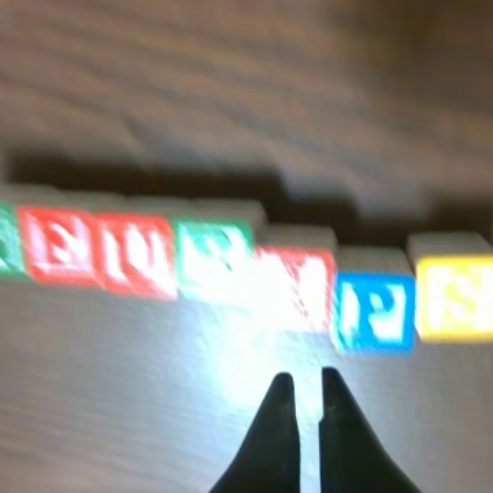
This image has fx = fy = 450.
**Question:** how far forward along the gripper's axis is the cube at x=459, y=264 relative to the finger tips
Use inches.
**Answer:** 2.7 inches

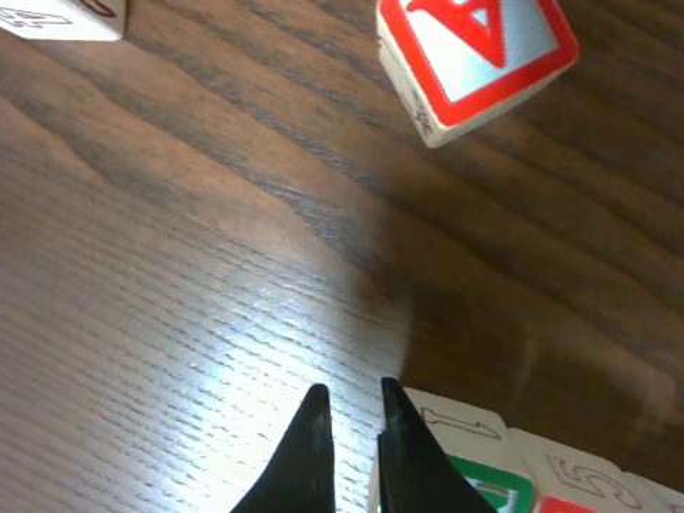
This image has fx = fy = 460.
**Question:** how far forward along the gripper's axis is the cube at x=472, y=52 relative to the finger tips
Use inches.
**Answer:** 0.9 inches

